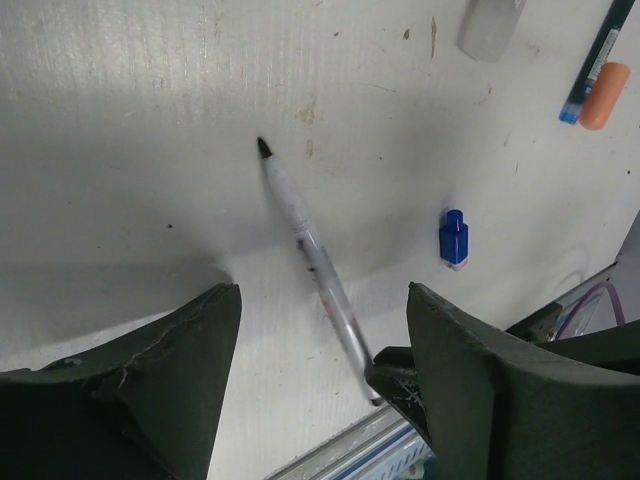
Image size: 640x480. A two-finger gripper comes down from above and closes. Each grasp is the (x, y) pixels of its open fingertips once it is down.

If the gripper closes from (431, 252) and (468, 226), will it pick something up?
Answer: Yes

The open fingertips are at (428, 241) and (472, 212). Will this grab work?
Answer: Yes

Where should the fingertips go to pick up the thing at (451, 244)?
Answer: [[430, 252], [469, 221]]

